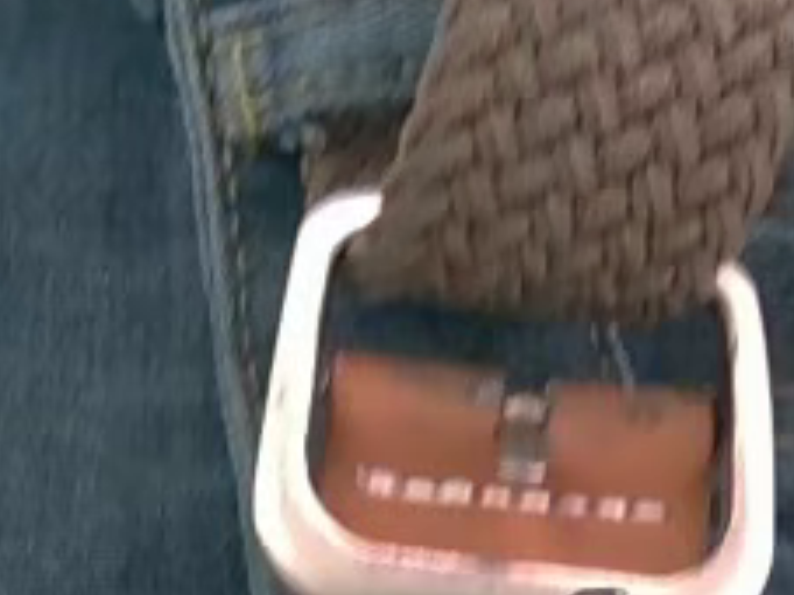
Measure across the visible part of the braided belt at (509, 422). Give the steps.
True size ≈ 3.9 cm
Edge pixels: (267, 413), (742, 431)
Apparent size = √((742 - 267)² + (431 - 413)²) = 475 px
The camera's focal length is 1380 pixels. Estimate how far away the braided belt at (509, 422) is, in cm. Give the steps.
Distance = focal length × true size / apparent size = 1380 × 3.9 / 475 = 11.3 cm
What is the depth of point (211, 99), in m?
0.144
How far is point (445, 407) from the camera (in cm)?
11.5
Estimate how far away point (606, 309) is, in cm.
11.8
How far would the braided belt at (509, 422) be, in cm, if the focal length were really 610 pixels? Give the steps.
Distance = focal length × true size / apparent size = 610 × 3.9 / 475 = 5.0 cm
